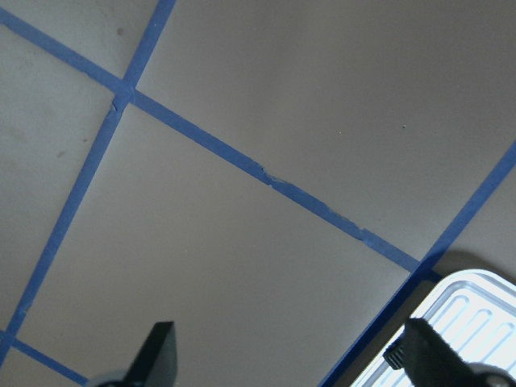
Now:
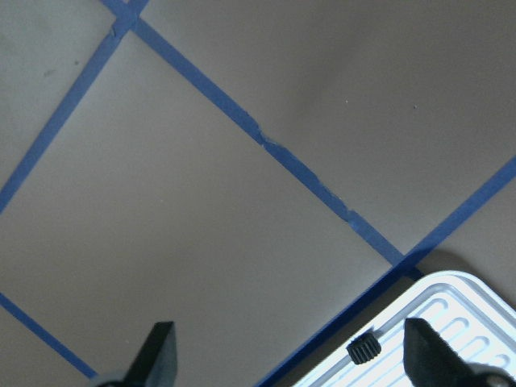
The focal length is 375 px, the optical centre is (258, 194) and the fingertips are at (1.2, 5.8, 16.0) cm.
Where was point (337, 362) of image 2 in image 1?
[376, 369]
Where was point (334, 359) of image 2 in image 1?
[373, 366]
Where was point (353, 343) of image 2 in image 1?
[388, 351]
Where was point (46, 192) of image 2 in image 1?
[77, 261]
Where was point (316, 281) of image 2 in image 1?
[343, 299]
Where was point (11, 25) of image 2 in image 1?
[19, 117]
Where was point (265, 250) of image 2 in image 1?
[290, 279]
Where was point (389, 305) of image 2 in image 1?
[415, 310]
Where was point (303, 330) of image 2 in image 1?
[340, 344]
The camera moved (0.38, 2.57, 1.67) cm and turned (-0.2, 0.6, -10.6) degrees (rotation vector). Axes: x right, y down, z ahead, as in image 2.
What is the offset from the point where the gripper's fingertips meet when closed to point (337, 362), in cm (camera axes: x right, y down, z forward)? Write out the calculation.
Match in image 1: (376, 369)
Lens distortion: small
With the camera's turn undone = (376, 369) rotated by (0.2, -0.6, 10.6) degrees = (338, 385)
Parallax in y = 385 - 362 = 23 px
Pixels from centre = 385 - 194 = 191 px
Depth = (focal length * move down - pixels from centre * move ahead) / parallax = (375 * 2.57 - 191 * 1.67) / 23 = (963.75 - 318.97) / 23 = 644.78 / 23 = 28.0 cm
Right of the camera = (x - centre x) * depth / focal length = (337 - 258) * 28.0 / 375 = 5.9 cm
Down from the camera = (y - centre y) * depth / focal length = (362 - 194) * 28.0 / 375 = 12.5 cm
Offset = (right, down, depth) - fingertips = (5.9, 12.5, 28.0) - (1.2, 5.8, 16.0) = (4.7, 6.7, 12.0) cm
If I closed now, would that point be between the fingertips? no
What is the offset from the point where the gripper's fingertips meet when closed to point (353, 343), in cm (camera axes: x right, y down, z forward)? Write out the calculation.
Match in image 1: (388, 351)
Lens distortion: small
With the camera's turn undone = (388, 351) rotated by (0.2, -0.6, 10.6) degrees = (353, 370)
Parallax in y = 370 - 343 = 27 px
Pixels from centre = 370 - 194 = 176 px
Depth = (focal length * move down - pixels from centre * move ahead) / parallax = (375 * 2.57 - 176 * 1.67) / 27 = (963.75 - 293.92) / 27 = 669.83 / 27 = 24.8 cm
Right of the camera = (x - centre x) * depth / focal length = (353 - 258) * 24.8 / 375 = 6.3 cm
Down from the camera = (y - centre y) * depth / focal length = (343 - 194) * 24.8 / 375 = 9.9 cm
Offset = (right, down, depth) - fingertips = (6.3, 9.9, 24.8) - (1.2, 5.8, 16.0) = (5.1, 4.1, 8.8) cm
If I closed now, would that point be between the fingertips? no
